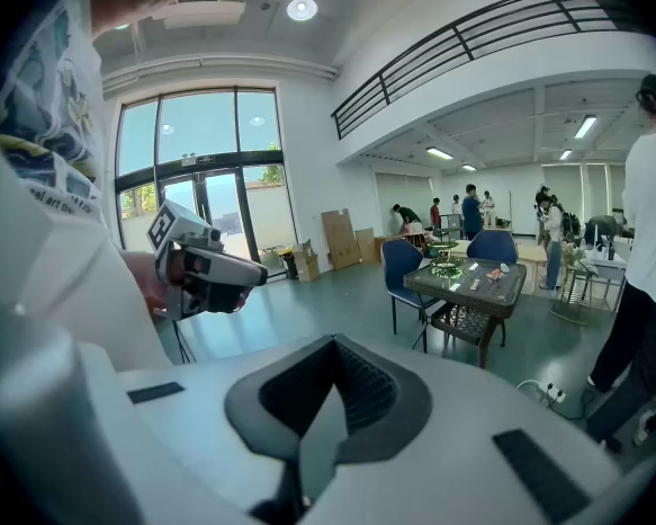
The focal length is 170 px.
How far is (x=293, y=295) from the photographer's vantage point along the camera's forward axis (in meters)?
2.749

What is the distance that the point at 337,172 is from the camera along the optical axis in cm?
375.2

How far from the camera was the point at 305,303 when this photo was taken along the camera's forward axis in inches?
95.07

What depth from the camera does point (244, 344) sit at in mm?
1639

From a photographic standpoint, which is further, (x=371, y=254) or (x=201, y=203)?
(x=371, y=254)

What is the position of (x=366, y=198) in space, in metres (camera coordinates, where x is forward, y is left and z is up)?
(4.309, -1.022, 1.711)

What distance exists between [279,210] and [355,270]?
2.107 metres

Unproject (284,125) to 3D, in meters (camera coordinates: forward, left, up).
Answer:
(2.969, 0.972, 2.906)

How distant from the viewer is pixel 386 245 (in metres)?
1.393

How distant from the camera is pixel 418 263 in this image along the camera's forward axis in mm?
1441

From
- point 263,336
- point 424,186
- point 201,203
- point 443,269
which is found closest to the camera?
point 443,269

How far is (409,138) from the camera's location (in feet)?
9.613

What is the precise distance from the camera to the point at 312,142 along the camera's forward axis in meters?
3.322

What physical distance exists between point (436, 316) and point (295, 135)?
4.035 metres

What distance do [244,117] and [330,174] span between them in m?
2.312

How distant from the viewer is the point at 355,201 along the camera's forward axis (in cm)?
413.1

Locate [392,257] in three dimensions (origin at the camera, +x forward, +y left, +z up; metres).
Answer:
(1.353, -0.533, 0.040)

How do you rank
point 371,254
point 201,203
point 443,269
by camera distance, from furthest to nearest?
point 371,254
point 201,203
point 443,269

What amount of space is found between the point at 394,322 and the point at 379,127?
3.020 m

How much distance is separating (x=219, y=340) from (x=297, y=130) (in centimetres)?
408.6

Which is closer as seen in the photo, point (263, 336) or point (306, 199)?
point (263, 336)

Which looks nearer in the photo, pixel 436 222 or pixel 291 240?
pixel 291 240

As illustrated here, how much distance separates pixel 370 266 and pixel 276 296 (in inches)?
83.45
